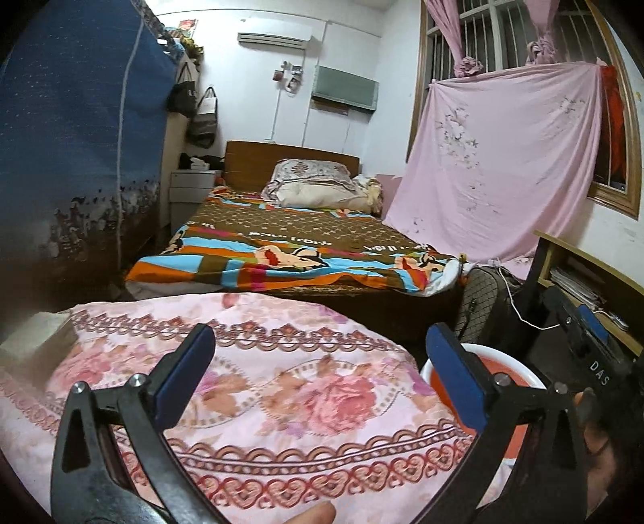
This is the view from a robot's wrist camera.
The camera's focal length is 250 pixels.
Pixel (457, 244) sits 128.2 centimeters from the camera.
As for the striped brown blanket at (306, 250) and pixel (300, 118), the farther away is pixel (300, 118).
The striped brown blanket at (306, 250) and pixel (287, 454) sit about 87.9 centimeters from each other.
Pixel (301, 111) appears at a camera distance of 230.8 centimeters.
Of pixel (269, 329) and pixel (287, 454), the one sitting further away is pixel (269, 329).
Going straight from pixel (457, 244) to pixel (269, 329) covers 133.3 centimeters.
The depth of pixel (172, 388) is 6.3 centimeters.
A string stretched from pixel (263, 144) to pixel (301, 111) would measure 55.6 centimeters.
